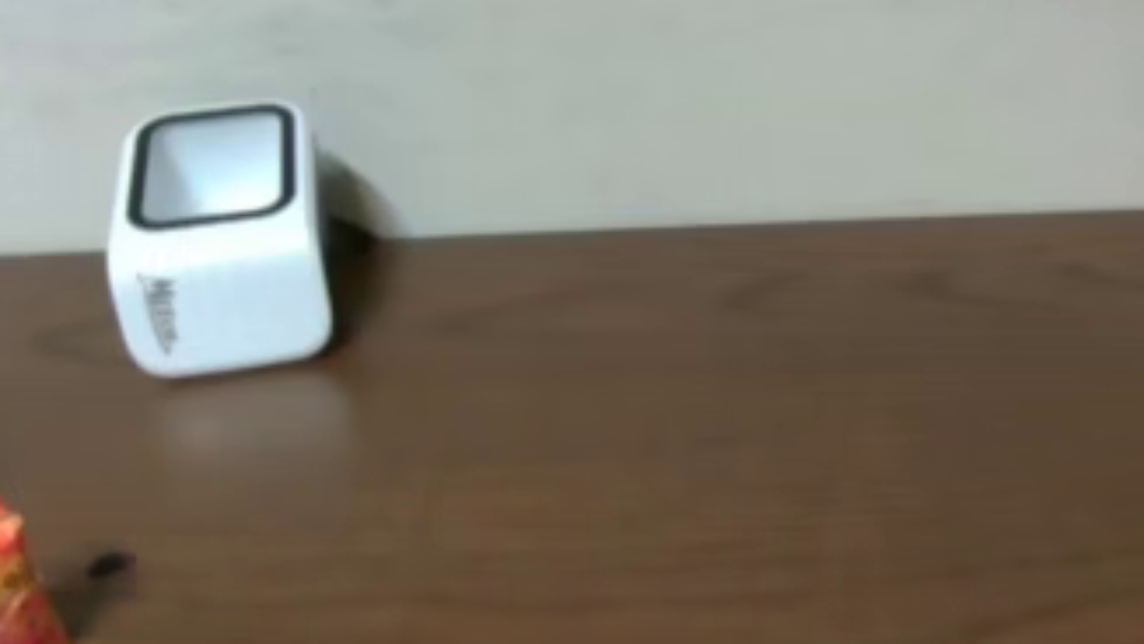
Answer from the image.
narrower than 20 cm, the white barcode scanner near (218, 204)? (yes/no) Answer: yes
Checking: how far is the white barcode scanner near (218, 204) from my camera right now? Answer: 0.499 m
